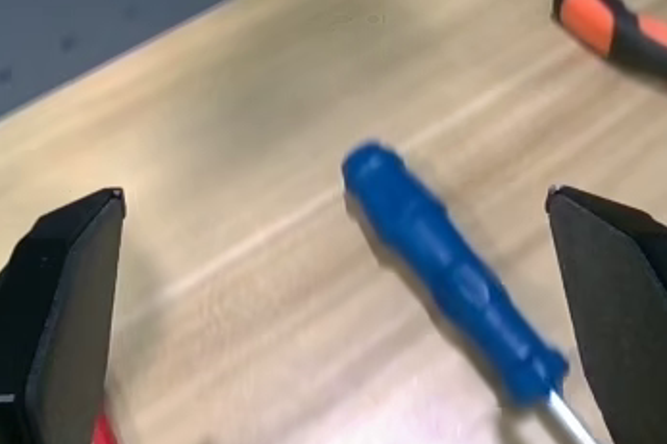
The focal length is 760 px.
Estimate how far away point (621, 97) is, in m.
0.261
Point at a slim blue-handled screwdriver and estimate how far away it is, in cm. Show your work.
Pixel: (408, 220)
Endpoints: (468, 340), (512, 303)
Span in the image = √((512 - 468)² + (340 - 303)²) = 57 px
Actual span ≈ 1.6 cm
Distance from the camera = focal length × actual span / span in the image = 760 × 1.6 / 57 = 21.3 cm
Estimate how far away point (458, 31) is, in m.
0.287
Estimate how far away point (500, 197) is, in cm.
24.3
